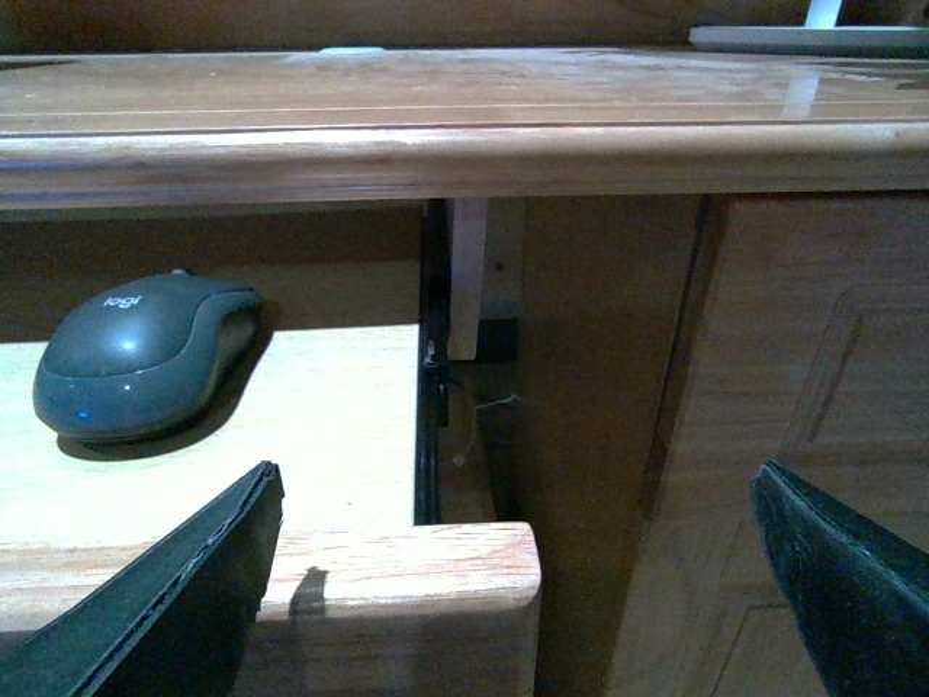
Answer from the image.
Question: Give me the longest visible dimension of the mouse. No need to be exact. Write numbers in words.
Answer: Eight centimetres

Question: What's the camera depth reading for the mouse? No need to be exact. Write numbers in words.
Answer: Seventeen centimetres

